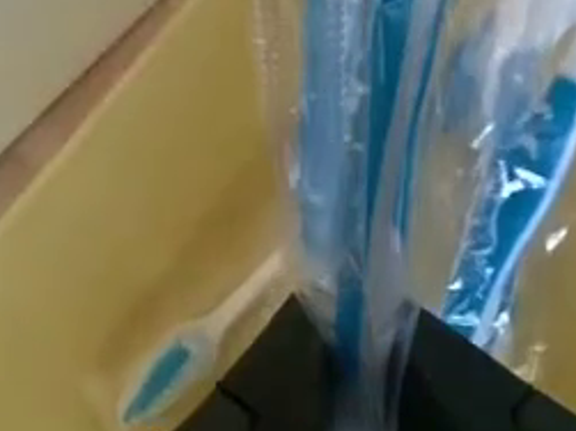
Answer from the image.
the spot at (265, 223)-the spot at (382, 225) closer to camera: The spot at (382, 225).
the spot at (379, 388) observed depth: 92 millimeters.
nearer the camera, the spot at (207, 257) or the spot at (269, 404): The spot at (269, 404).
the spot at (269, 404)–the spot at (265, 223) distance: 122 millimeters.
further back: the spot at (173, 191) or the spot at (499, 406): The spot at (173, 191).
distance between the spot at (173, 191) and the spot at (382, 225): 104 millimeters.
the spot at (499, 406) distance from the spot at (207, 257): 128 millimeters.
